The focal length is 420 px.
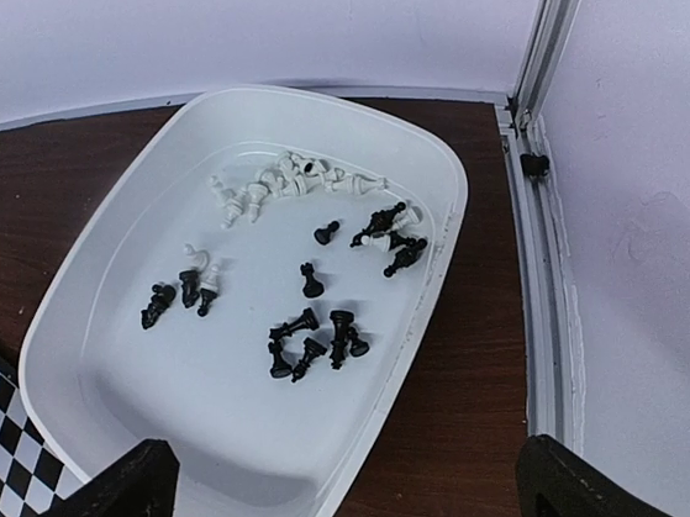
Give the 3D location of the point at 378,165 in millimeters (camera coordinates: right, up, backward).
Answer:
(31, 85, -377)

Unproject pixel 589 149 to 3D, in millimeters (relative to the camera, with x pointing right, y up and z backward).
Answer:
(227, 99, -334)

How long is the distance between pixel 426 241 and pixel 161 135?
0.258m

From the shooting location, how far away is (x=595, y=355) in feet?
1.010

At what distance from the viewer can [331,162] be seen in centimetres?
39.8

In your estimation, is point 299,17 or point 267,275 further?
point 299,17

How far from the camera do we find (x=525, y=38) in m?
0.384

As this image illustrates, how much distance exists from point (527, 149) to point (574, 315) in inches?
7.55

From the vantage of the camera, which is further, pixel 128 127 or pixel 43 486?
pixel 128 127

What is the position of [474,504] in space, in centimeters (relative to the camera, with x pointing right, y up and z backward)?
(9.9, -18.8, -27.3)

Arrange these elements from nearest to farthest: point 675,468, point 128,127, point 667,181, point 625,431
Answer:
1. point 675,468
2. point 667,181
3. point 625,431
4. point 128,127

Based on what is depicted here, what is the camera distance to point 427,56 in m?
0.424

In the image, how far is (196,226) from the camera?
0.393 m

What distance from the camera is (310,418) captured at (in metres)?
0.309

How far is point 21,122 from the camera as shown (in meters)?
0.512

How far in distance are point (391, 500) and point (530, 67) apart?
1.475 ft

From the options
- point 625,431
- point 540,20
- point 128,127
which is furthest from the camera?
point 128,127

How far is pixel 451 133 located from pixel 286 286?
236 mm

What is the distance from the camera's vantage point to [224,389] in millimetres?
322

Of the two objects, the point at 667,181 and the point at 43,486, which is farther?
the point at 43,486

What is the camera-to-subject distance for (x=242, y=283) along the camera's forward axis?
0.362 m

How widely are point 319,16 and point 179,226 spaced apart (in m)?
0.262

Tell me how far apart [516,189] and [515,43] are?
6.50 inches
